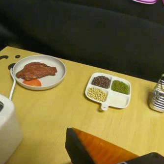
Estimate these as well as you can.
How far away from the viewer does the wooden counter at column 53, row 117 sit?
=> 18.3 in
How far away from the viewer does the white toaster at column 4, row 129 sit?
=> 9.9 in
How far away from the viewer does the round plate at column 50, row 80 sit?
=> 23.1 in
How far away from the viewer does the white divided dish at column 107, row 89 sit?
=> 22.2 in
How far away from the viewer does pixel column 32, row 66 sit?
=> 23.6 in
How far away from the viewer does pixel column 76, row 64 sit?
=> 27.6 in
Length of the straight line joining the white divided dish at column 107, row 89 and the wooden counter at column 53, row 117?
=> 8.6 in
